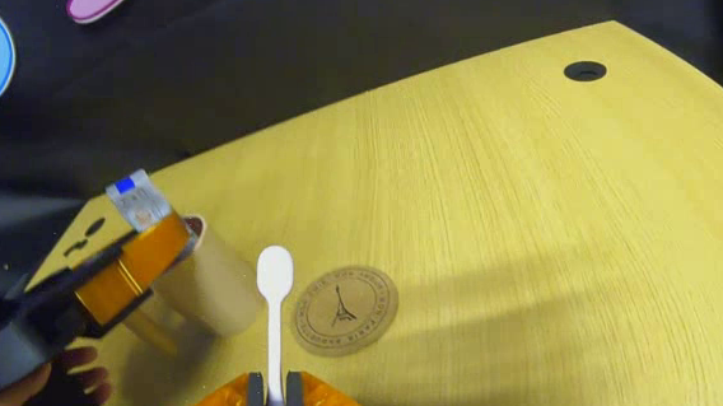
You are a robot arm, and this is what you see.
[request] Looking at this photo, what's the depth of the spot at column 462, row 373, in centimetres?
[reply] Around 23.8 centimetres.
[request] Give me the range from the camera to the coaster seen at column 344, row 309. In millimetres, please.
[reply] I'd estimate 313 millimetres.
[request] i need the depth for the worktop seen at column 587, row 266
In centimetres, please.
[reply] Approximately 25.8 centimetres.
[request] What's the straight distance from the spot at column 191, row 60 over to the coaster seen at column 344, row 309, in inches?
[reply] It comes to 17.8 inches.
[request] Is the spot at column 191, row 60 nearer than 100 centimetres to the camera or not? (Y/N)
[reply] Y.
